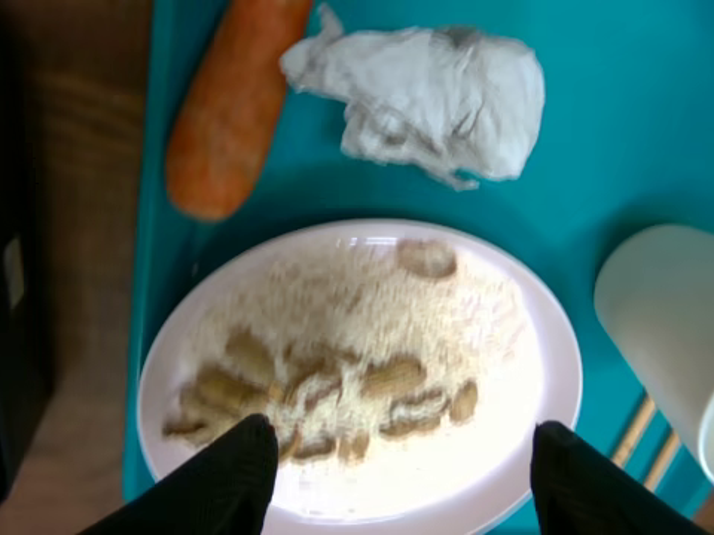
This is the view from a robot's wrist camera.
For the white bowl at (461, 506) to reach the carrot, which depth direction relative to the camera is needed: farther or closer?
closer

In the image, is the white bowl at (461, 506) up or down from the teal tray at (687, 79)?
down

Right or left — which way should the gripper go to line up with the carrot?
left

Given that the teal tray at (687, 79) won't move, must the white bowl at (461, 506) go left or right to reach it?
right

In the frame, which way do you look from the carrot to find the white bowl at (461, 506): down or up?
down

